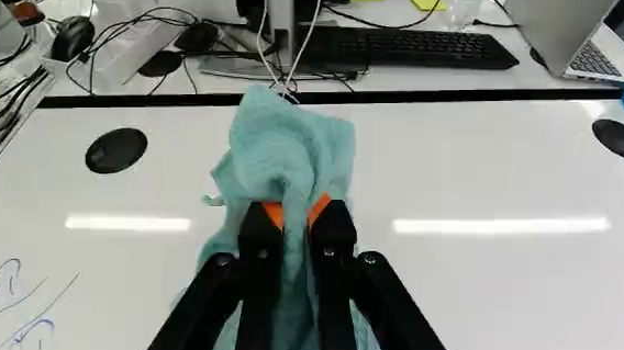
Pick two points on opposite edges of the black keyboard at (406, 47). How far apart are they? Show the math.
Physical span ≈ 40.8 cm
Endpoints: (308, 45), (508, 51)
Span in pixels = √((508 − 308)² + (51 − 45)²) = 200 px
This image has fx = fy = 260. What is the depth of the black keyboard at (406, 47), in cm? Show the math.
Distance from the camera = focal length × physical span / span in pixels = 260 × 40.8 / 200 = 53.0 cm
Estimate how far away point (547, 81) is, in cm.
50.4
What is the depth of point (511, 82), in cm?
50.3
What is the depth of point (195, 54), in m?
0.55
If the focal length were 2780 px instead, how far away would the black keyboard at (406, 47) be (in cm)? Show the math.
Distance from the camera = focal length × physical span / span in pixels = 2780 × 40.8 / 200 = 567.1 cm
